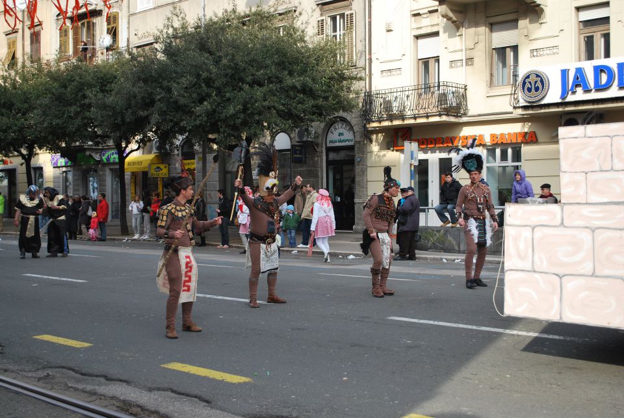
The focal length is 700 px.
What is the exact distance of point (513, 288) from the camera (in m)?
6.31

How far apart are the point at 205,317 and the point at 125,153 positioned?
1094 inches

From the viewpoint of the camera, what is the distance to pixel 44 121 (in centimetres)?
2719

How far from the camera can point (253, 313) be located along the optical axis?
9.02 metres

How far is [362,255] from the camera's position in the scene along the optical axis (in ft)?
60.7

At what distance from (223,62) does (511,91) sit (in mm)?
9012

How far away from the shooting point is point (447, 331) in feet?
25.3

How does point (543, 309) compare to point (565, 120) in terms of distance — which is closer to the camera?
point (543, 309)

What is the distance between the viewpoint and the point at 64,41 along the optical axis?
3719 cm

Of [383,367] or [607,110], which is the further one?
[607,110]

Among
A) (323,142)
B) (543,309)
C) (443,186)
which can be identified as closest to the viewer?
(543,309)

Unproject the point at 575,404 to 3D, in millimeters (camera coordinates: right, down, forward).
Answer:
(1942, 1437, 5152)

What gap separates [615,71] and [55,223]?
15.1 metres

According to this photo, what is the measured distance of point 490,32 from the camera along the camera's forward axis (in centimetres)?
2267

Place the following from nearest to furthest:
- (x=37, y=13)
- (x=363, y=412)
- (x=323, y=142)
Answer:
(x=363, y=412) < (x=323, y=142) < (x=37, y=13)

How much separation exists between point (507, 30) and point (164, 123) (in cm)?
1125

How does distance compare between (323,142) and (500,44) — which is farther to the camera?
(323,142)

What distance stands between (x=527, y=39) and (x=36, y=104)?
62.8 feet

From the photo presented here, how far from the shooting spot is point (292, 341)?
24.2 feet

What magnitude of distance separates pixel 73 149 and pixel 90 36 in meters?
5.92

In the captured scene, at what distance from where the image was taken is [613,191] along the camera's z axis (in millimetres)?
5711

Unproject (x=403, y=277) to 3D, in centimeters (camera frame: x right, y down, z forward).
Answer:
(167, 126, 1276)

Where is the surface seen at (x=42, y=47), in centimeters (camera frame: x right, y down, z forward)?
(-1511, -904, 3922)
